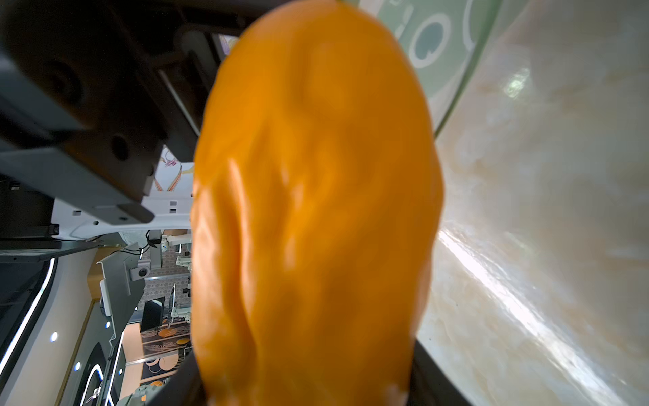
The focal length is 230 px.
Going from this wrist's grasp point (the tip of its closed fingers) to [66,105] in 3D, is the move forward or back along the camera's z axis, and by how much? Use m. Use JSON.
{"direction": "back", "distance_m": 0.048}

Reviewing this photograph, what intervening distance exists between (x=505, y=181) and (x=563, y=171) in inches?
1.13

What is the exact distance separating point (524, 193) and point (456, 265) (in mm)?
70

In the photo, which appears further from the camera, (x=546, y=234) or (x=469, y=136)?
(x=469, y=136)

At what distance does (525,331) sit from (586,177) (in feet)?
0.313

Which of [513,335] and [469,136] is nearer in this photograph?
[513,335]

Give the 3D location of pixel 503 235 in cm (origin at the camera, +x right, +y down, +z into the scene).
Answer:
(13.2, 2.7, 16.0)

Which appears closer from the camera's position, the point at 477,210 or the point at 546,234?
the point at 546,234

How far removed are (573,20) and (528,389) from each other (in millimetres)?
214

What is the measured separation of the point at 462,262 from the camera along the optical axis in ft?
0.601

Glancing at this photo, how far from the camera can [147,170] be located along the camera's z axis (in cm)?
7.7

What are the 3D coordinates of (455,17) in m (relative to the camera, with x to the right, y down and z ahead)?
(0.120, -0.142, 0.195)

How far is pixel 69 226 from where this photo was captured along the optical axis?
289 mm

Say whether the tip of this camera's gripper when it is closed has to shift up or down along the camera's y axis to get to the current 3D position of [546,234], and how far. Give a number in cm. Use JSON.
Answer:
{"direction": "up", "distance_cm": 2.8}

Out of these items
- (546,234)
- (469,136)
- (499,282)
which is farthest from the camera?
(469,136)

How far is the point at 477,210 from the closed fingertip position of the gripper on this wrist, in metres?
0.152

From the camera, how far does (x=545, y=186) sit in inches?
5.57

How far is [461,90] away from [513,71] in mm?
35

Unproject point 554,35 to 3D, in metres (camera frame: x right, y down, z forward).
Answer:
(0.148, -0.092, 0.140)

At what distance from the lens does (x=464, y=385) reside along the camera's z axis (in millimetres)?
180

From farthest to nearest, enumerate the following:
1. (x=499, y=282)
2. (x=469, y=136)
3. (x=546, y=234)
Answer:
(x=469, y=136)
(x=499, y=282)
(x=546, y=234)

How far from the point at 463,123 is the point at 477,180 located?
0.148ft

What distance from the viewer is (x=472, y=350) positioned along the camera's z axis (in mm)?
176

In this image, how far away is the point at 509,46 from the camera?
161mm

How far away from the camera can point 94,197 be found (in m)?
0.065

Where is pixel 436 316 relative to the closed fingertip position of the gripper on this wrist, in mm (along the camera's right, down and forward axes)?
(105, 50, 106)

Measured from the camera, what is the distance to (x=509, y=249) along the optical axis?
15.7 centimetres
